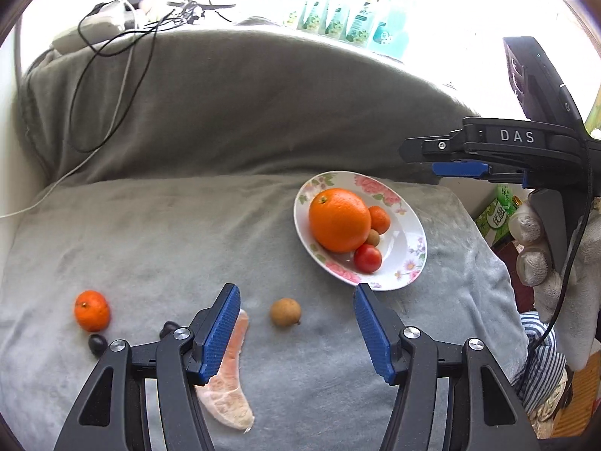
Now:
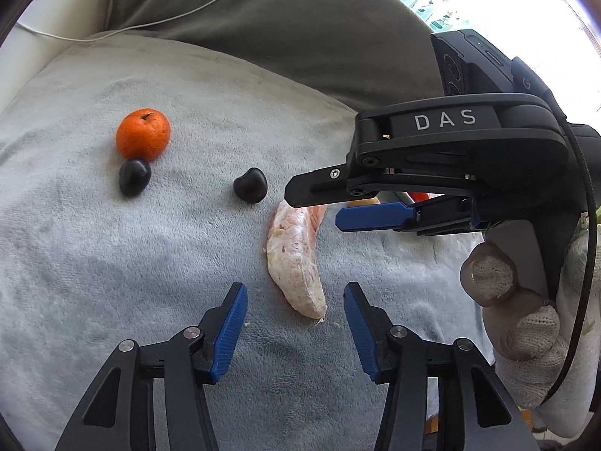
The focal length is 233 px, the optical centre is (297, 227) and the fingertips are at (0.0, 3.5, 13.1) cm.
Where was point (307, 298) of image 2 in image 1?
[226, 420]
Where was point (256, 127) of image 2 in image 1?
[172, 265]
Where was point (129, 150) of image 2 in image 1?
[87, 328]
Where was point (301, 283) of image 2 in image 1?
[215, 412]
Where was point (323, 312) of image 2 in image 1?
[247, 425]
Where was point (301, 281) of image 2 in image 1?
[215, 411]
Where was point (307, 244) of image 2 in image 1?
[220, 378]
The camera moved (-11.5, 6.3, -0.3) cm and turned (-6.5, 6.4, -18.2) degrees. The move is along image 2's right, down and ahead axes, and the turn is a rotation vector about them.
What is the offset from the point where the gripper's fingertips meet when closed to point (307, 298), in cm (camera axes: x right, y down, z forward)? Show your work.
In image 1: (226, 420)
Lens distortion: too large to triangulate
Depth ~ 13.2 cm
Right of the camera ~ 0.6 cm
Down from the camera ~ 4.2 cm
From the fingertips = (right, down, depth) - fingertips = (0.6, 4.2, 13.2) - (0.0, 3.5, 13.1) = (0.6, 0.7, 0.1) cm
Between the fingers? yes
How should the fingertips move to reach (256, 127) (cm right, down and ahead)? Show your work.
In image 1: (172, 265)
Lens distortion: too large to triangulate
Depth ~ 19.9 cm
Right of the camera ~ -3.7 cm
Down from the camera ~ -9.3 cm
From the fingertips = (right, down, depth) - fingertips = (-3.7, -9.3, 19.9) - (0.0, 3.5, 13.1) = (-3.7, -12.8, 6.8) cm
Between the fingers? no
